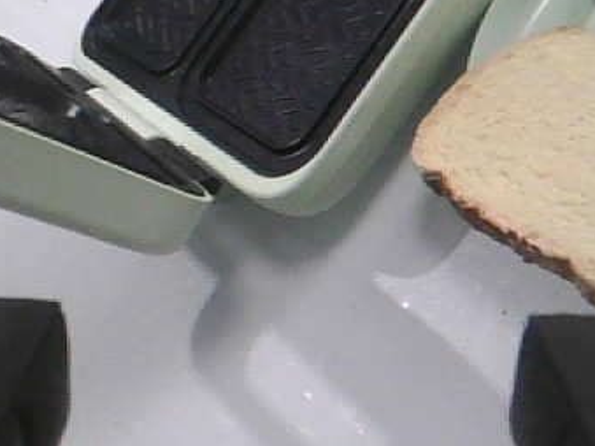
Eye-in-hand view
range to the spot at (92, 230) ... 31.3 centimetres
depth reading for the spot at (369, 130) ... 37.3 centimetres
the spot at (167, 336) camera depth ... 46.0 centimetres
